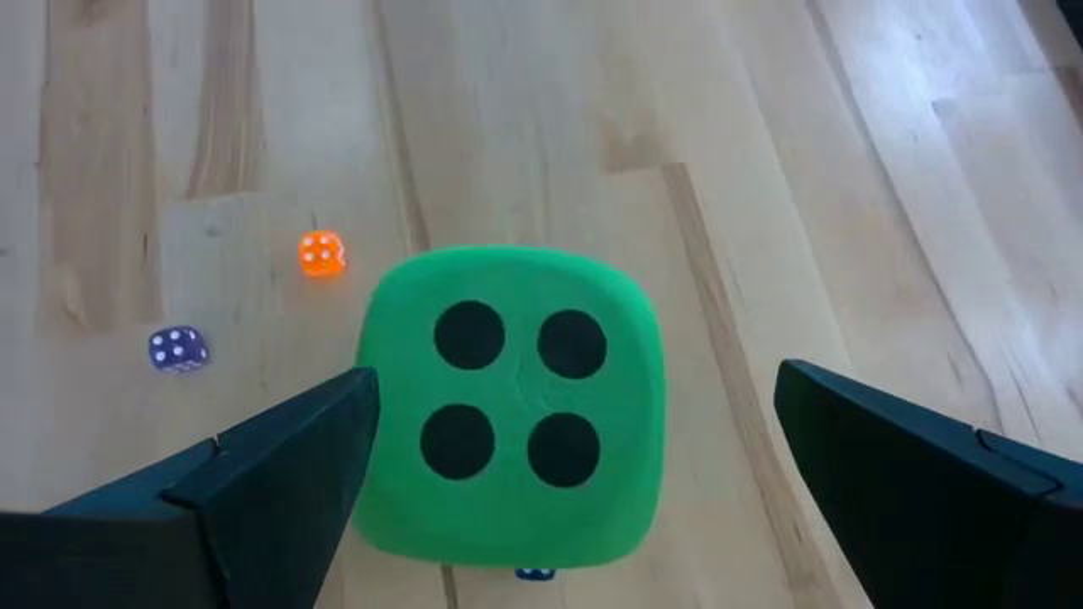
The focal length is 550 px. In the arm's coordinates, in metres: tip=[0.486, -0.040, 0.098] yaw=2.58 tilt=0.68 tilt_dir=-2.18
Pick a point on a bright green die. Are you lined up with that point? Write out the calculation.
Bright green die: at (505, 422)
Going straight down, the gripper lands at: (579, 409)
Gap right in the image ≈ -0.018 m
Gap up in the image ≈ -0.003 m
Image right, in the arm's axes = (cos(yaw), sin(yaw)) = (cos(2.58), sin(2.58)) = (-0.846, 0.533)
Image up, in the arm's axes = (-sin(yaw), cos(yaw)) = (-0.533, -0.846)
Move = gap right * image right + gap up * image up = -0.018 * (-0.846, 0.533) + (-0.003) * (-0.533, -0.846) = (0.017, -0.007) m
New position = tip + move = (0.486, -0.040) + (0.017, -0.007) = (0.503, -0.047) m
Length of the move = sqrt(0.017^2 + (-0.007)^2) = 0.018 m
Lined up (within 0.02 m)? 0.018 < 0.02, so yes
